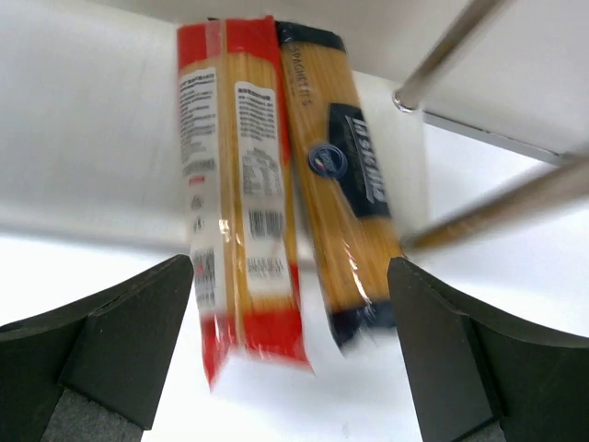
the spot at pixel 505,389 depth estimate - 6.4 centimetres.
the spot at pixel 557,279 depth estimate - 43.6 centimetres.
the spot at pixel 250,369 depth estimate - 31.1 centimetres.
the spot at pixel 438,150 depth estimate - 45.0 centimetres.
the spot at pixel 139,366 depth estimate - 10.4 centimetres.
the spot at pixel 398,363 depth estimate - 34.8 centimetres.
